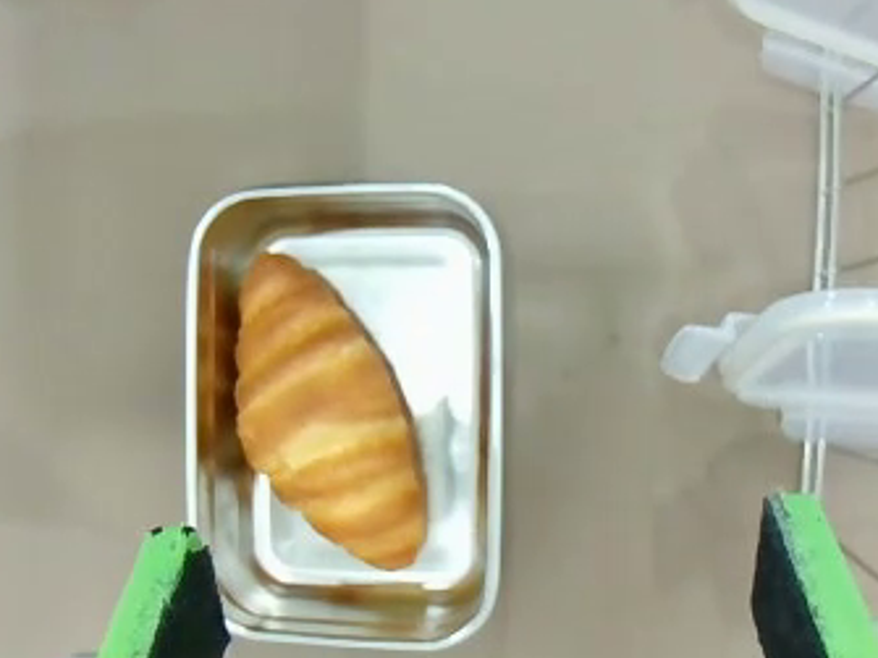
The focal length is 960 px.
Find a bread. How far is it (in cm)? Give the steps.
Pixel: (326, 428)
Endpoints: (257, 259), (380, 566)
Apparent size = √((380 - 257)² + (566 - 259)²) = 331 px
Real size ≈ 14.2 cm
Distance = focal length · real size / apparent size = 960 · 14.2 / 331 = 41.2 cm
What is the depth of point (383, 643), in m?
0.38
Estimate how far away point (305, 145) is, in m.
0.43
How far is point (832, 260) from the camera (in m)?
0.41
